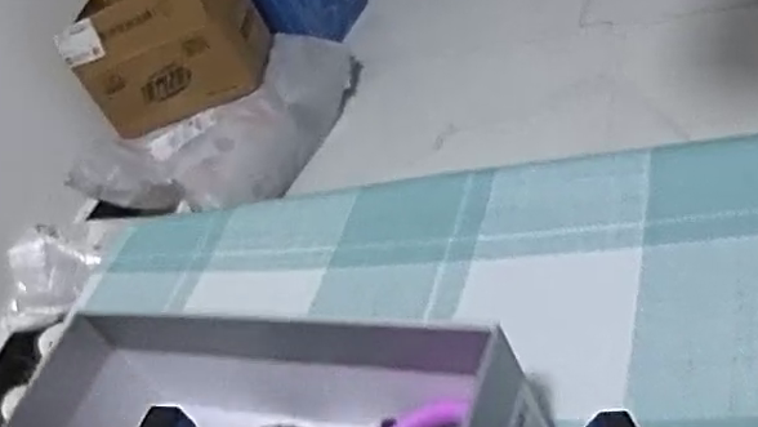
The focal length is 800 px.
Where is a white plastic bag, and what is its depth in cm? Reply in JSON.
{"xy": [246, 148], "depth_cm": 111.9}
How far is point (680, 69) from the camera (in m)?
1.023
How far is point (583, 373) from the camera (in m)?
0.259
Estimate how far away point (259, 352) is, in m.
0.267
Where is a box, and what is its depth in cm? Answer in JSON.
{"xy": [168, 38], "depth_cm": 111.7}
